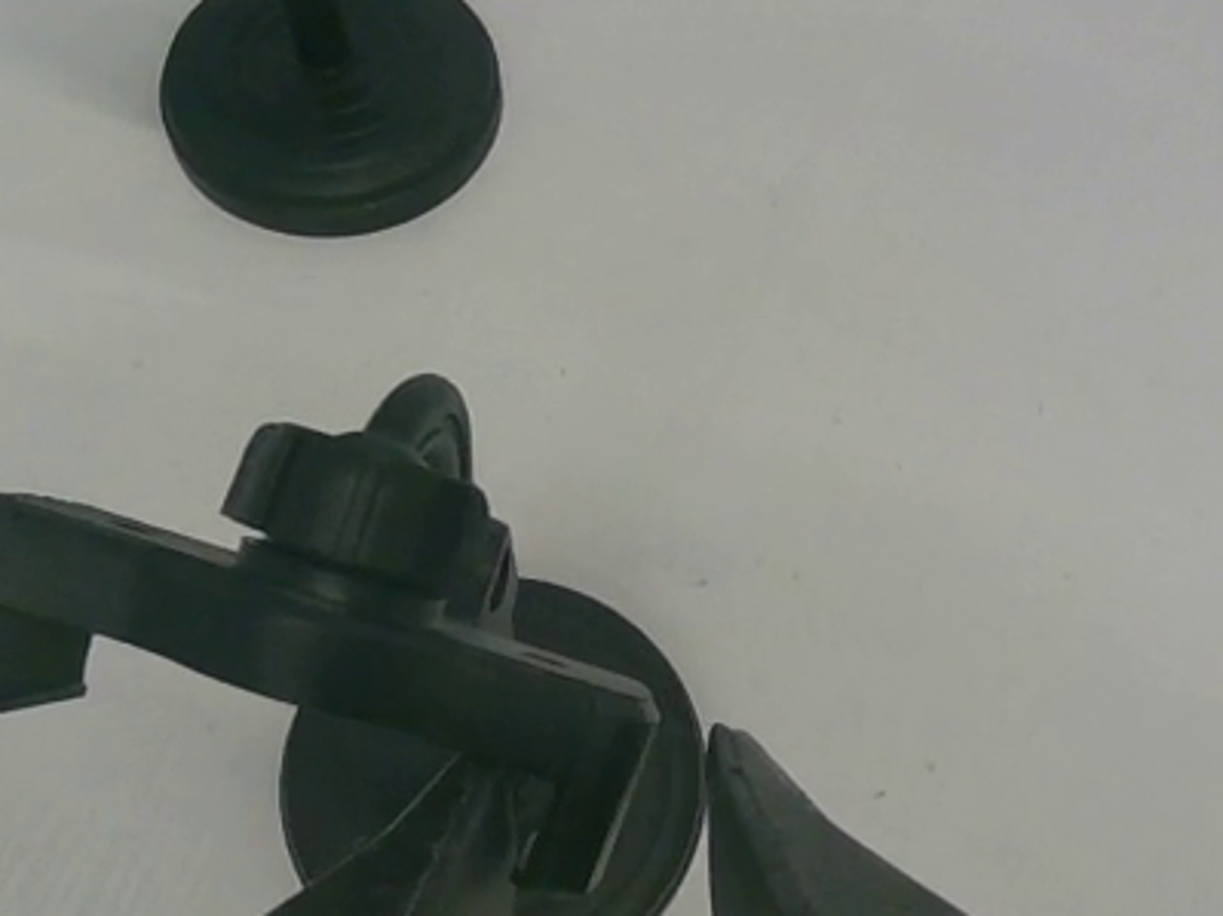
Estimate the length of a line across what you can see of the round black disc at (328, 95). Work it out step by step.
Physical span ≈ 10.9 cm
Opposite edges: (168, 129), (496, 61)
Apparent span = √((496 − 168)² + (129 − 61)²) = 335 px
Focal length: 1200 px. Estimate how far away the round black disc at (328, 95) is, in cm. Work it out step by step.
Distance from the camera = focal length × physical span / apparent span = 1200 × 10.9 / 335 = 39.0 cm
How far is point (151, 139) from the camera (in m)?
0.40
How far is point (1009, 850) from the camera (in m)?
0.32
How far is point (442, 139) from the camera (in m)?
0.39
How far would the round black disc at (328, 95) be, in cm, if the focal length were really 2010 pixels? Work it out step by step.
Distance from the camera = focal length × physical span / apparent span = 2010 × 10.9 / 335 = 65.4 cm
